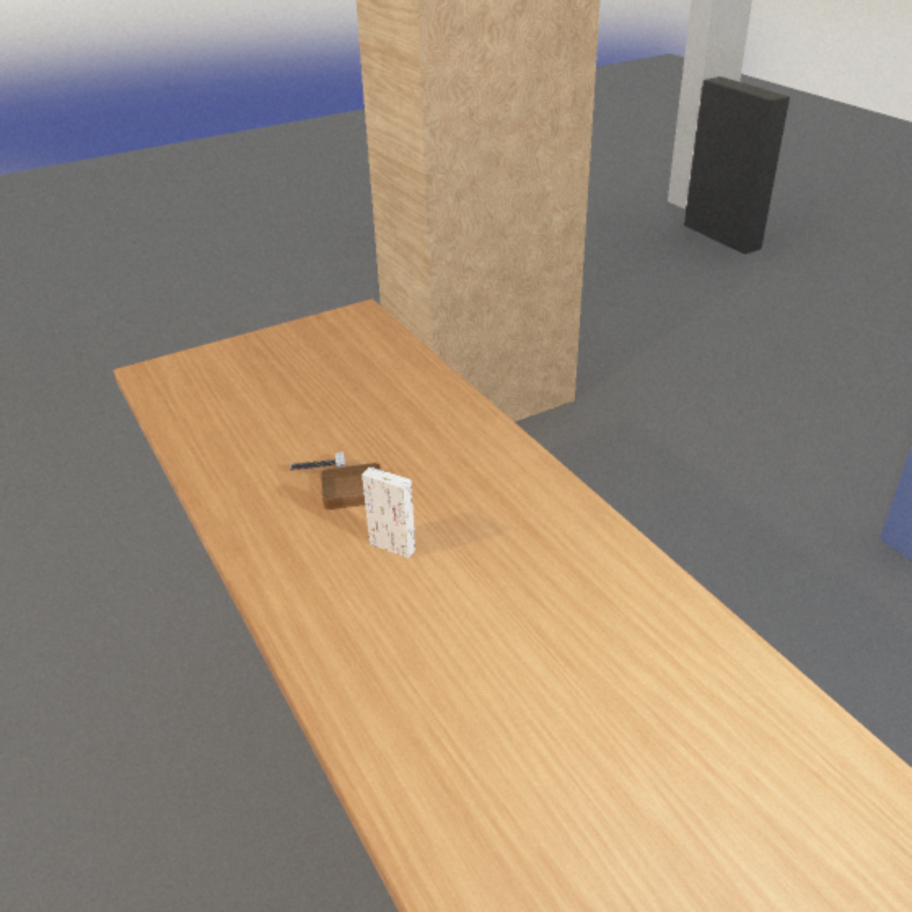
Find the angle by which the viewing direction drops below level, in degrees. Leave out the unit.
36
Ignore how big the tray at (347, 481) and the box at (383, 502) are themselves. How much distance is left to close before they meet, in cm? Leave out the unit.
7.1
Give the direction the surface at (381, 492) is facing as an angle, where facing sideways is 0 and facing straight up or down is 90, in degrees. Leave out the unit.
0
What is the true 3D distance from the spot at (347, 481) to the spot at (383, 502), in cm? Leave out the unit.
18.6
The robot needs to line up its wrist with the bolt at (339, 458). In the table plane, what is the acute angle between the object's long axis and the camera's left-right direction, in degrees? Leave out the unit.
8
